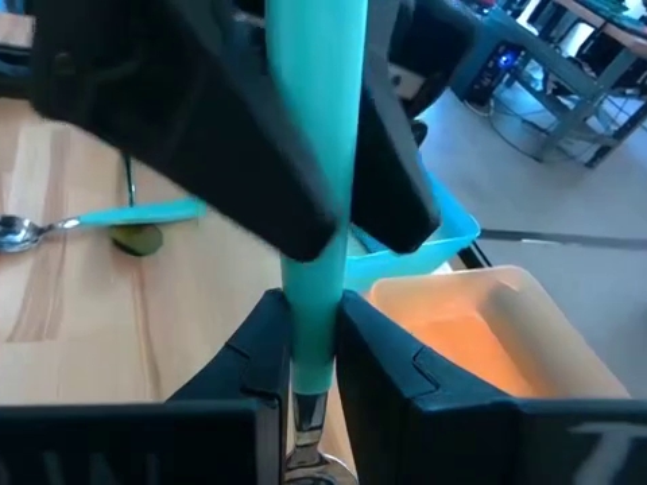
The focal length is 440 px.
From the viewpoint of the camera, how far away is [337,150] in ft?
0.259

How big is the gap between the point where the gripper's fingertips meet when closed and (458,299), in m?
0.339

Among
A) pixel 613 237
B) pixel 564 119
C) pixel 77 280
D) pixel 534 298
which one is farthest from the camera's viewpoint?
pixel 564 119

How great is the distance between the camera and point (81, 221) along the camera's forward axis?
1.095 feet

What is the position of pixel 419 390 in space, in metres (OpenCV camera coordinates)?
(0.014, 0.021, 0.064)

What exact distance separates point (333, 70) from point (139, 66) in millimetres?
39

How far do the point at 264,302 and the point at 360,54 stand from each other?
0.176 ft

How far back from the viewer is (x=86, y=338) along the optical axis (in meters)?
0.286

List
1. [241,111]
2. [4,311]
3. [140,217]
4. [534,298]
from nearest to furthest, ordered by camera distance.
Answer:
[241,111], [4,311], [140,217], [534,298]

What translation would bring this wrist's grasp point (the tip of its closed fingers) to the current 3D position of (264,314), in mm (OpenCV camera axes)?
(-12, -4, -21)

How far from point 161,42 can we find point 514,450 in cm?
8.1

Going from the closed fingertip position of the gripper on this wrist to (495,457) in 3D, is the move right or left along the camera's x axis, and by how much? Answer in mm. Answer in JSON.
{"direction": "right", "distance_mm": 17}

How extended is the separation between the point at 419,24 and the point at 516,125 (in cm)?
372.9

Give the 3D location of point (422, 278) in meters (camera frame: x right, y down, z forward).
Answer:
(0.081, 0.030, 0.376)

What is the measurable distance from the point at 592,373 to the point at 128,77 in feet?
1.356

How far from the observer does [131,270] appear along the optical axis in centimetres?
33.6

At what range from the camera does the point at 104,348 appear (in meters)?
0.286

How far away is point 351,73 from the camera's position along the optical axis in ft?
0.240

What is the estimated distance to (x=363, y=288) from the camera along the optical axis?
1.292 feet

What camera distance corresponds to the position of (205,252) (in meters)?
0.380

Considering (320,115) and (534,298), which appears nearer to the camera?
(320,115)

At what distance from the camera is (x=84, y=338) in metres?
0.285

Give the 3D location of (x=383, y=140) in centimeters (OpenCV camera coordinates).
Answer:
(1.2, -2.0, 8.9)

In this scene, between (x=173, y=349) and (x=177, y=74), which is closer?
(x=177, y=74)

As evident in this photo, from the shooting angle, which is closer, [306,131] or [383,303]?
[306,131]

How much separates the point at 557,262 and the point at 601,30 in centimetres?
149.2

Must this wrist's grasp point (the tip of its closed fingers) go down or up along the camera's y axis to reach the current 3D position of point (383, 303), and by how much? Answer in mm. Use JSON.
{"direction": "down", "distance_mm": 32}
